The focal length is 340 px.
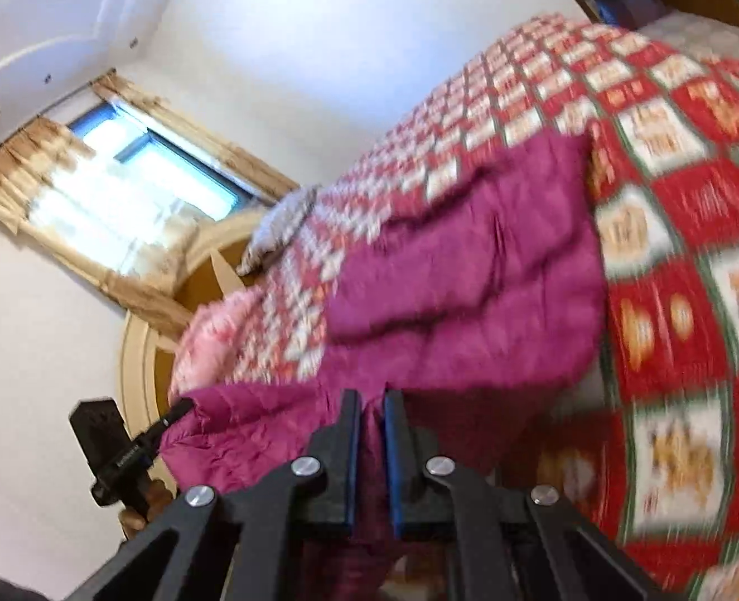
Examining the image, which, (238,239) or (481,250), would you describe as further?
(238,239)

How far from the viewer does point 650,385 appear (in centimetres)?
16.3

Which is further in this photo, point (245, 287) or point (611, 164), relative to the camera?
point (245, 287)

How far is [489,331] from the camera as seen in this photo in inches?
11.06

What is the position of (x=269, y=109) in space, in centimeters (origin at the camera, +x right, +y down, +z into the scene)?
(-75.2, -145.5, 222.1)

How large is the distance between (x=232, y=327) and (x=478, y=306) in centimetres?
112.1

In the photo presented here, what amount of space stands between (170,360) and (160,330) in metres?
0.161

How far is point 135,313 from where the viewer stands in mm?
1346

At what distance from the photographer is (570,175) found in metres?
0.280

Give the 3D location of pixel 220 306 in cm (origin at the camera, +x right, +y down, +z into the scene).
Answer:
(-64.7, 2.1, 138.3)

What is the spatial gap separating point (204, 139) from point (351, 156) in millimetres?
1104

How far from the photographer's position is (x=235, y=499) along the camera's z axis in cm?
6.5

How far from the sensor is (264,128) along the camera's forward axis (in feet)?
7.677

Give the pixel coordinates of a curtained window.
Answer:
(113, 201)

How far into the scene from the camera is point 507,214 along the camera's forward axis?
1.115ft

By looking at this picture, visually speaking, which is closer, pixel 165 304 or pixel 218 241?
pixel 165 304

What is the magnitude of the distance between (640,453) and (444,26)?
239.5 centimetres

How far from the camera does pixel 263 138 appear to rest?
2.369 m
